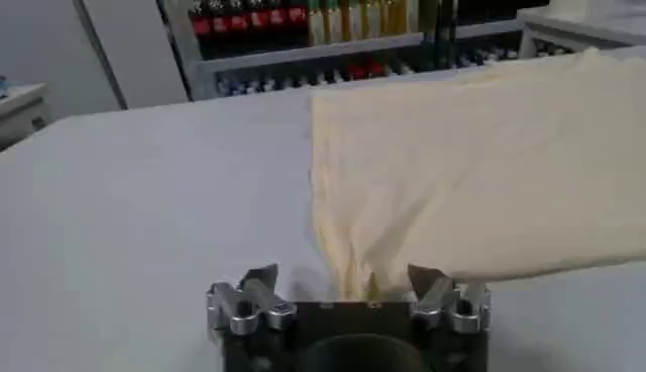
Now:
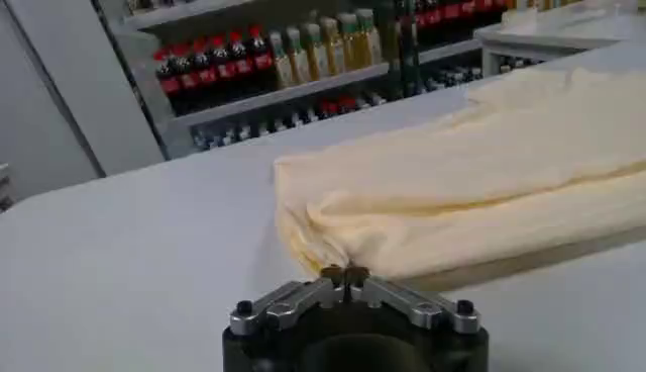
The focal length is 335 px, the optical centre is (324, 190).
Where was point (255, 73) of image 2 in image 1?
[288, 26]
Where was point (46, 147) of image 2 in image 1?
[73, 73]
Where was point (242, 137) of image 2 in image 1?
[266, 89]
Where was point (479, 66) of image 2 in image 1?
[516, 49]
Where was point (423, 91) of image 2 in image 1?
[454, 66]
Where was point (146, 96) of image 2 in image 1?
[177, 34]
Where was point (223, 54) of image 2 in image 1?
[257, 1]
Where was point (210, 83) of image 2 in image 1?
[240, 30]
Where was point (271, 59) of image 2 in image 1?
[304, 13]
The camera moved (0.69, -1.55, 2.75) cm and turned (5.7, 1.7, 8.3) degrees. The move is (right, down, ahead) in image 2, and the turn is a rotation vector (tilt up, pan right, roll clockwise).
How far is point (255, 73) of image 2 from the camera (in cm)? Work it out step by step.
Match in image 1: (288, 26)
Lens distortion: small
Without the rotation = (288, 26) rotated by (-5.7, -1.7, -8.3) degrees = (259, 72)
Shift in x = 259 - 255 = 4 px, too small to triangulate
Estimated depth: about 127.9 cm
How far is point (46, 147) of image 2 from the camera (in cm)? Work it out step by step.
Match in image 1: (73, 73)
Lens distortion: small
Without the rotation = (73, 73) rotated by (-5.7, -1.7, -8.3) degrees = (51, 145)
Shift in x = 51 - 46 = 5 px, too small to triangulate
Estimated depth: about 181.0 cm
